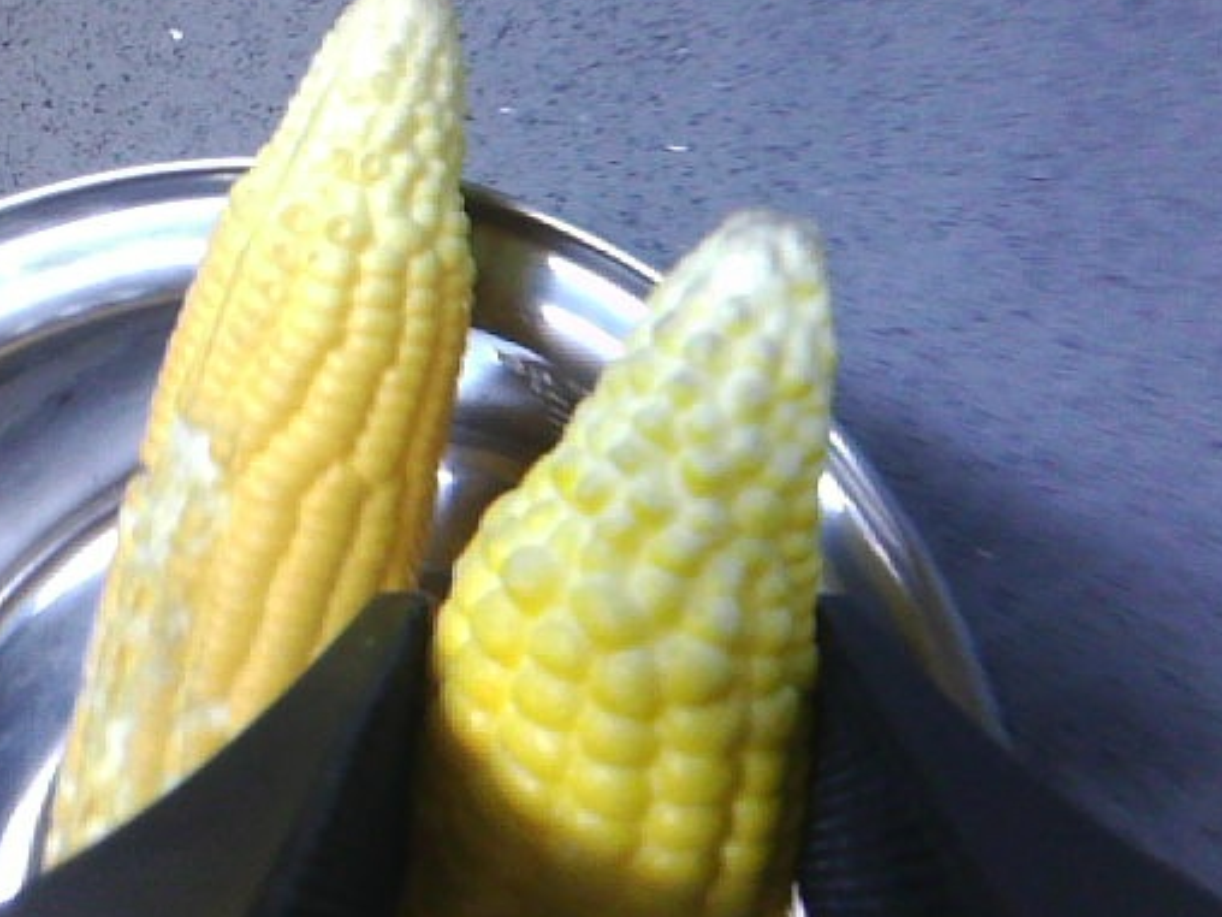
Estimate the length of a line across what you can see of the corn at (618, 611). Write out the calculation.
Real size ~ 3.3 cm
Edge pixels: (452, 592), (811, 634)
Apparent size = sqrt((811 - 452)**2 + (634 - 592)**2) = 361 px
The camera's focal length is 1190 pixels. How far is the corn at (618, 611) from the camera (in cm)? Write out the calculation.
Depth = focal length * real size / apparent size = 1190 * 3.3 / 361 = 10.9 cm
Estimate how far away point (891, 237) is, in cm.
34.1
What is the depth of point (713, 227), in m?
0.346
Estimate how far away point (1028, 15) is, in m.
0.363
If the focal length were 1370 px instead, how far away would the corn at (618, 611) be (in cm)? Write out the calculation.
Depth = focal length * real size / apparent size = 1370 * 3.3 / 361 = 12.5 cm
